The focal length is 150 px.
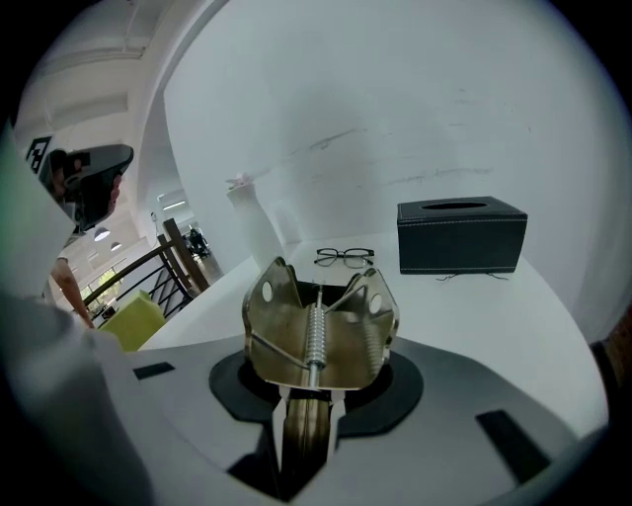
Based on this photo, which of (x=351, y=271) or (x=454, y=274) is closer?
(x=454, y=274)

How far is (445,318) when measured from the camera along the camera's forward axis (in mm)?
135

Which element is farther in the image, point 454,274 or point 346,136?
point 346,136

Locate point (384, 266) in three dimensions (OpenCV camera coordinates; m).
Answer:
(0.128, 0.025, 0.266)

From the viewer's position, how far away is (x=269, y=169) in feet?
1.518

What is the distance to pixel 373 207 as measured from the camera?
38.0cm

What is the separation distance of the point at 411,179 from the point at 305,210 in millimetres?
321

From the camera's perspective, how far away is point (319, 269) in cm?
33.3

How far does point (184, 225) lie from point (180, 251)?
11.537 ft

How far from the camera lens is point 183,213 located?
148.24 inches

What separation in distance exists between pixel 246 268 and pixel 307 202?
0.990 ft

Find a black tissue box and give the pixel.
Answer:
(461, 235)

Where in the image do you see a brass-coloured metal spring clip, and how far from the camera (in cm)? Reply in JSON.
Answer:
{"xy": [316, 322], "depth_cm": 10.2}

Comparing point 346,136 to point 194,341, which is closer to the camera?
point 194,341

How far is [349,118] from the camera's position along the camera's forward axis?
29.5 centimetres

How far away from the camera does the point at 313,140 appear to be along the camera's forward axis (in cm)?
36.0

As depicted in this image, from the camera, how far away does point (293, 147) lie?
15.45 inches

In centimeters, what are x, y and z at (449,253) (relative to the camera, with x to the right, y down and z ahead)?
(19.1, 0.1, 17.2)

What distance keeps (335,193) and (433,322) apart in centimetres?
38.0
